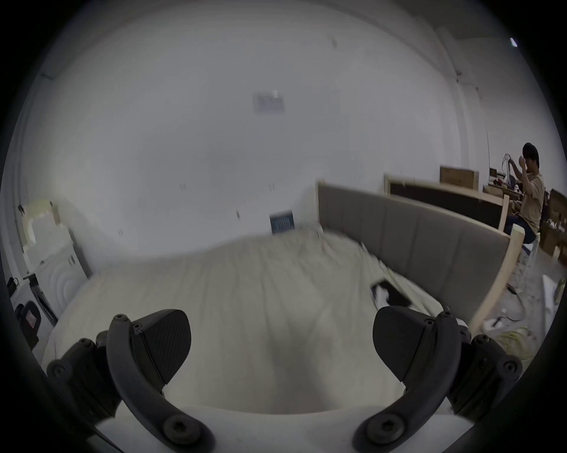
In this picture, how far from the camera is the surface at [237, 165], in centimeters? 105 cm
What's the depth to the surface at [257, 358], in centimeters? 36 cm
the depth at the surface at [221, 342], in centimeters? 41 cm
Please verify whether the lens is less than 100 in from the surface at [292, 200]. yep
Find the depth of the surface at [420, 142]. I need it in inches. 57 in
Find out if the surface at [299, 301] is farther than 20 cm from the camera yep
